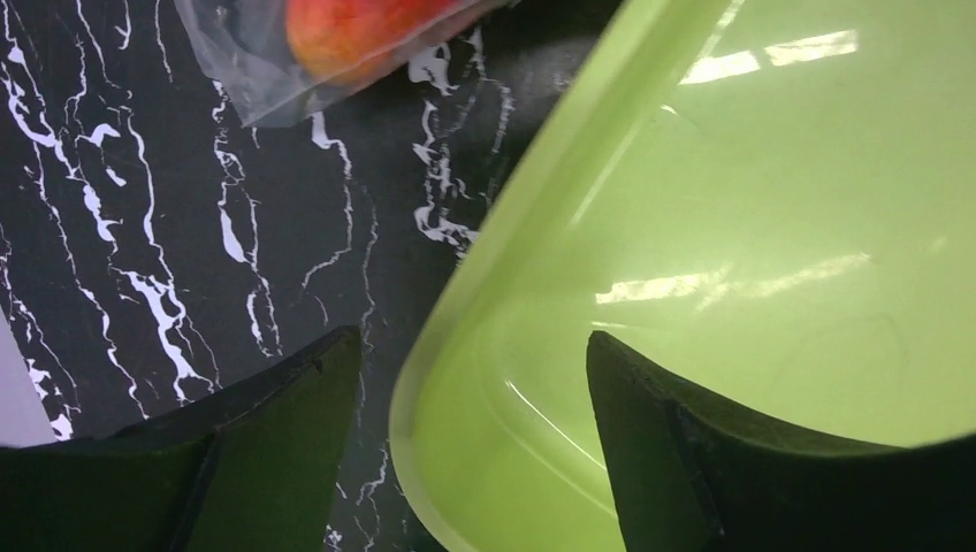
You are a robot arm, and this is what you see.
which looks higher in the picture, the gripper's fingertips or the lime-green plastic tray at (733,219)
The lime-green plastic tray at (733,219).
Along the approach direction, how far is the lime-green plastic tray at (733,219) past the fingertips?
7.3cm.
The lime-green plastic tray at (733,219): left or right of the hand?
Right.
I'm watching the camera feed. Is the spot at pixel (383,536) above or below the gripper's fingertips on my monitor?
Below.
